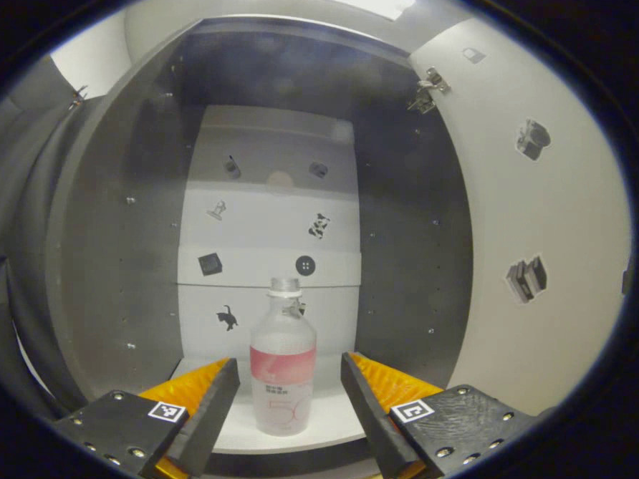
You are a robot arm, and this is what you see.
**Question:** Point to a bottle, then give the depth in millimeters.
**Answer:** (283, 363), 165 millimeters

**Question:** Can you tell how far the surface at (410, 342) is from the camera (millimeters)? Leave out the unit.
**Answer:** 306

**Question:** Depth to the surface at (142, 134), please. Measure in millimeters. Leave out the unit.
**Answer:** 166

